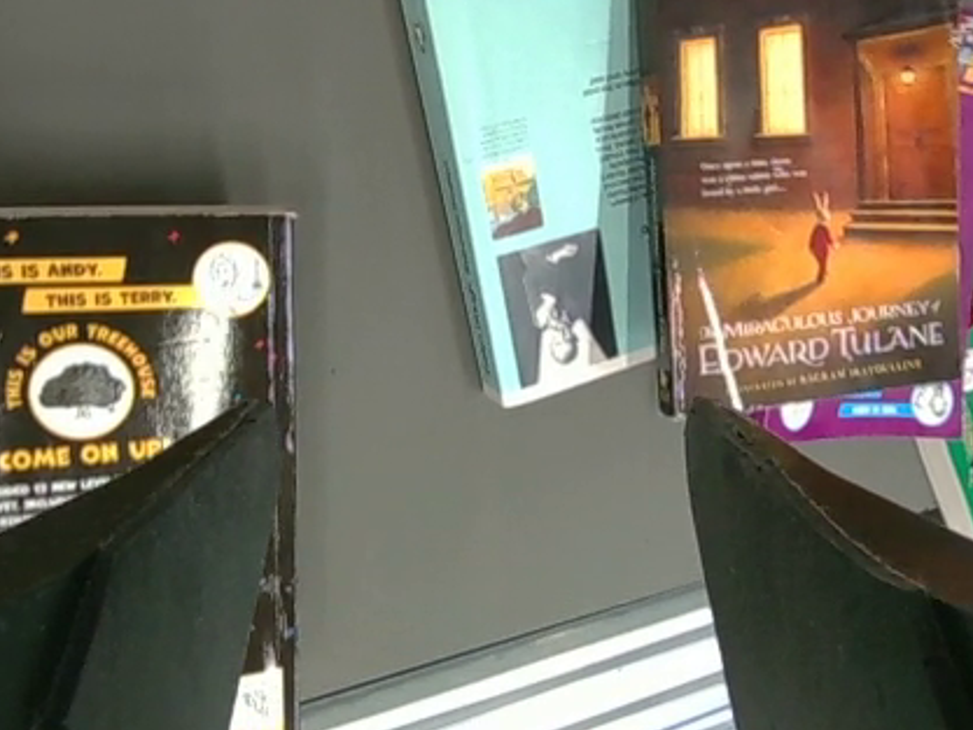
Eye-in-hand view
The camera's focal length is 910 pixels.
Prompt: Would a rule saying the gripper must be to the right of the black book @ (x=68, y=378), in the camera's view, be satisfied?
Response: yes

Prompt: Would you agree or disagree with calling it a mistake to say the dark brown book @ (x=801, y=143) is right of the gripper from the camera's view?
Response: disagree

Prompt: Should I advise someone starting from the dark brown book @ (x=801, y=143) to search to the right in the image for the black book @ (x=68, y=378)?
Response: no

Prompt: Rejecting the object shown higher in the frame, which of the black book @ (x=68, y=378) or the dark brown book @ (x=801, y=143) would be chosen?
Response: the black book

